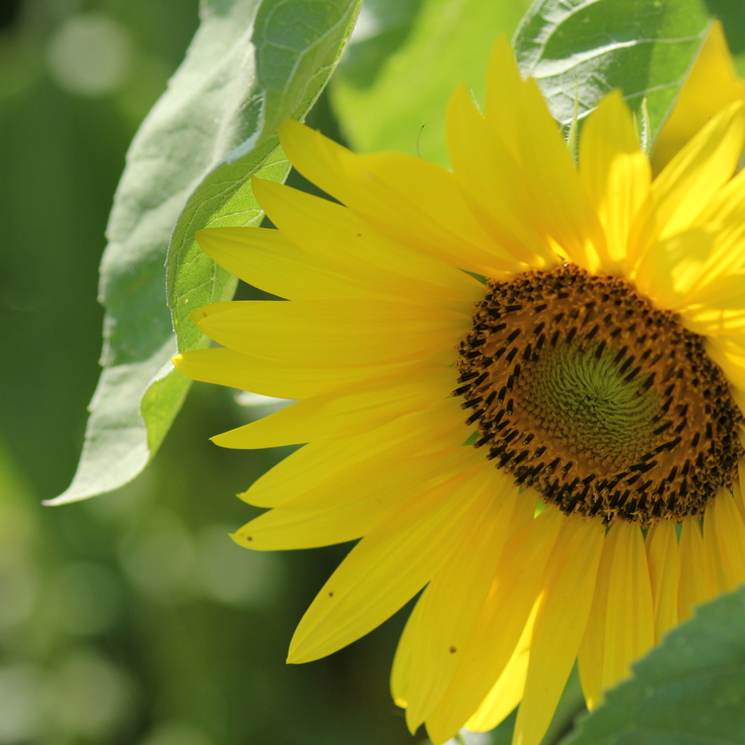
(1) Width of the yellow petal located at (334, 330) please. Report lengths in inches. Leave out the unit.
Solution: 0.5
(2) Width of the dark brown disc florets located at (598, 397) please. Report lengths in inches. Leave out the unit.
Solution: 2.8
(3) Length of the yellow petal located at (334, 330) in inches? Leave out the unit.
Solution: 2.2
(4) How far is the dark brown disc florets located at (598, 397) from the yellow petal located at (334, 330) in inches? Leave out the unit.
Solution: 3.2
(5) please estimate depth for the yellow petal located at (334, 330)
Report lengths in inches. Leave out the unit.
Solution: 14.0
